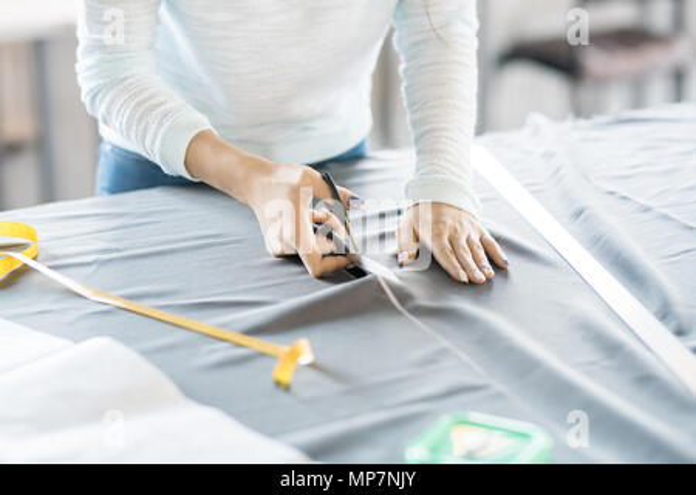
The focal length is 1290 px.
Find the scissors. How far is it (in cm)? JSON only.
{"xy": [350, 238], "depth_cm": 129.4}
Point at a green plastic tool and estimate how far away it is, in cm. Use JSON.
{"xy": [480, 441], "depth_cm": 99.2}
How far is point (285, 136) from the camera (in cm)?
154.4
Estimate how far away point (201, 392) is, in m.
1.064
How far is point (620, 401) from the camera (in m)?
1.047
